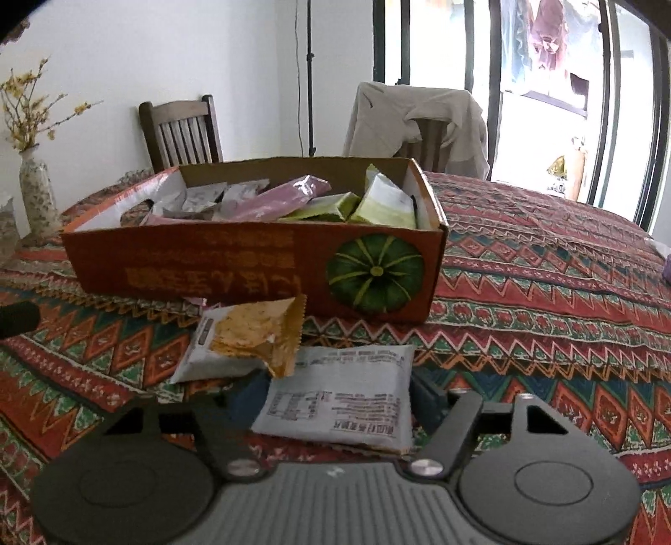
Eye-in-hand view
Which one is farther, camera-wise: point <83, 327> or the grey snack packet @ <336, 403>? point <83, 327>
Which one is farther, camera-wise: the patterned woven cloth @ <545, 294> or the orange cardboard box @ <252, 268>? patterned woven cloth
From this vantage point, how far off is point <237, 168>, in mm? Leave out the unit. 372
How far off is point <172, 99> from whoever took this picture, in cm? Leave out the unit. 80.4
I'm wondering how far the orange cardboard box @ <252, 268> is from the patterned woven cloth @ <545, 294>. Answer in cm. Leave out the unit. 24.3
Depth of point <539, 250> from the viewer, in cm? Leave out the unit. 30.0
